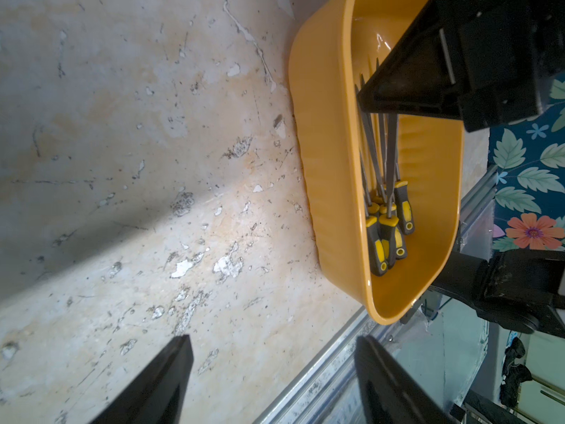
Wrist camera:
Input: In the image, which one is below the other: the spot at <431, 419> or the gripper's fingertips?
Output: The spot at <431, 419>
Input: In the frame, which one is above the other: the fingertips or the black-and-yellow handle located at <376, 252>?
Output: The black-and-yellow handle located at <376, 252>
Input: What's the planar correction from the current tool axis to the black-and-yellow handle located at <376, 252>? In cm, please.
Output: Right by 10.1 cm, then down by 5.5 cm
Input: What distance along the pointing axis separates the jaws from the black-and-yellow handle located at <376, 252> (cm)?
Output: 13.7 cm
